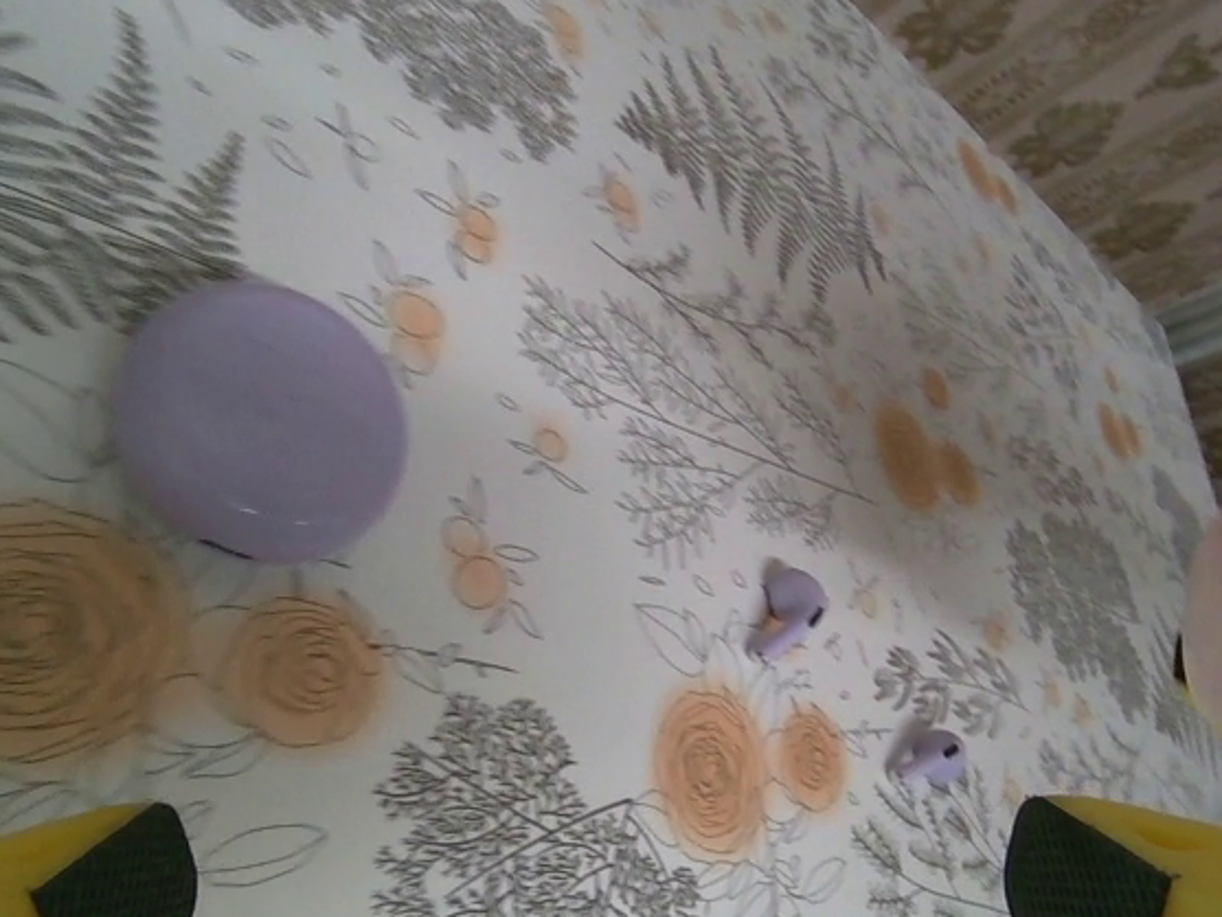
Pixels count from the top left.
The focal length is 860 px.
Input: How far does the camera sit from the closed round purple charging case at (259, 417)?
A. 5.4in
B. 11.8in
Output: A.
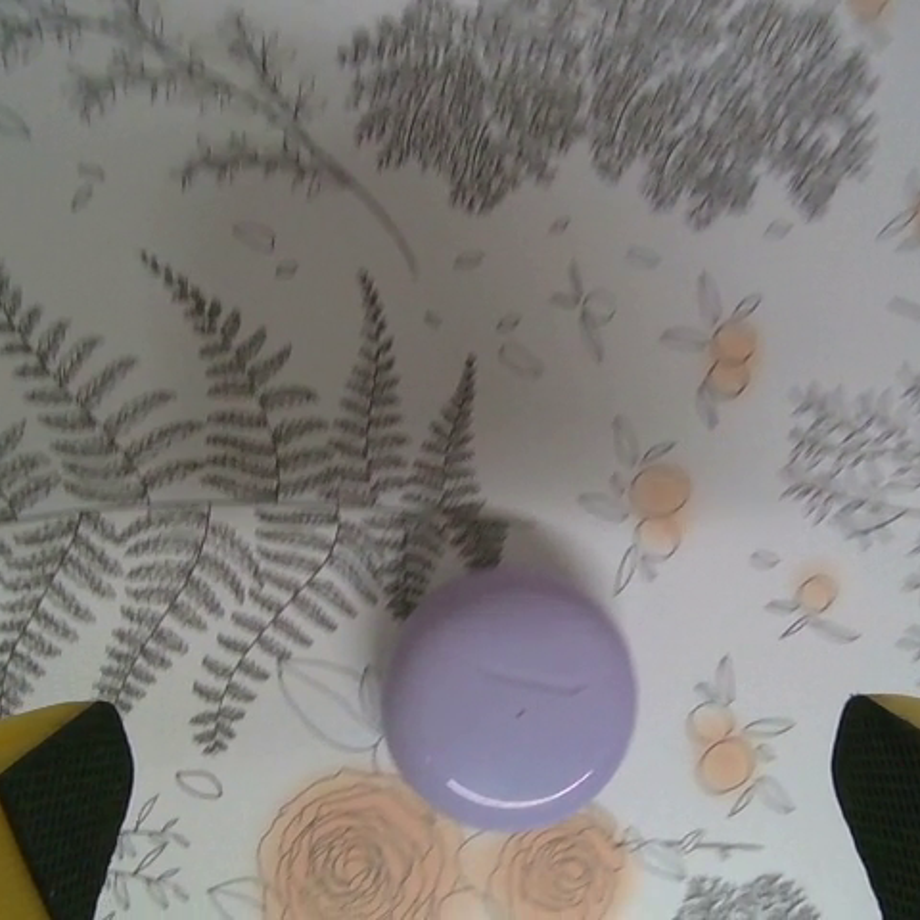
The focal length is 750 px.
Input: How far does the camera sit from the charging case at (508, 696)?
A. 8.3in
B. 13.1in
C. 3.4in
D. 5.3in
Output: D.
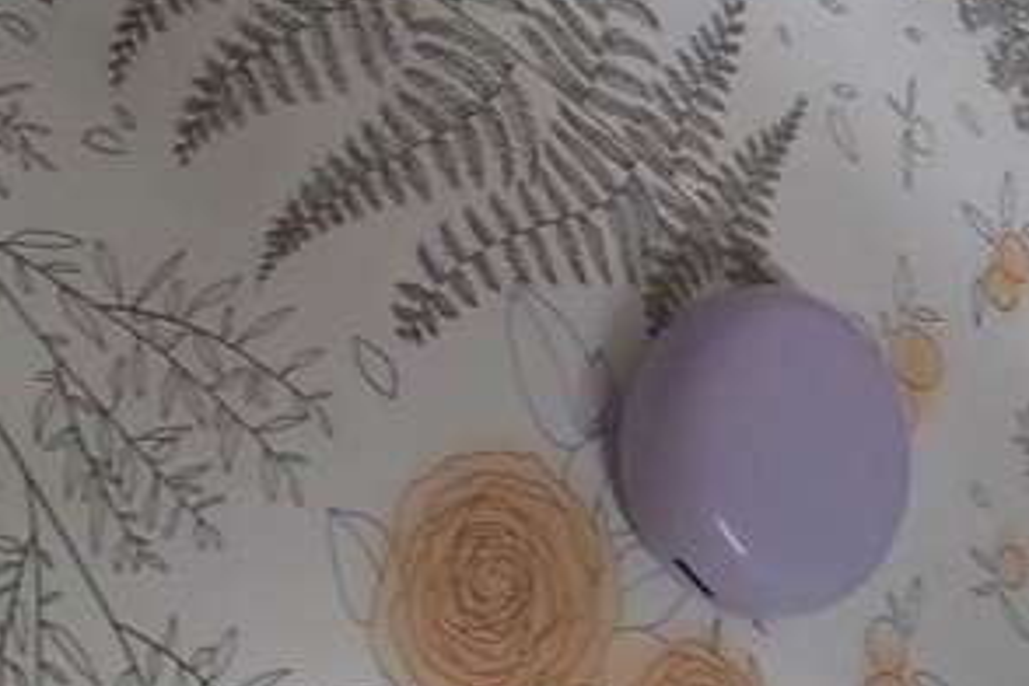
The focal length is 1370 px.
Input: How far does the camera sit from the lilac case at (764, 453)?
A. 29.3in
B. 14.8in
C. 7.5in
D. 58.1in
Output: C.
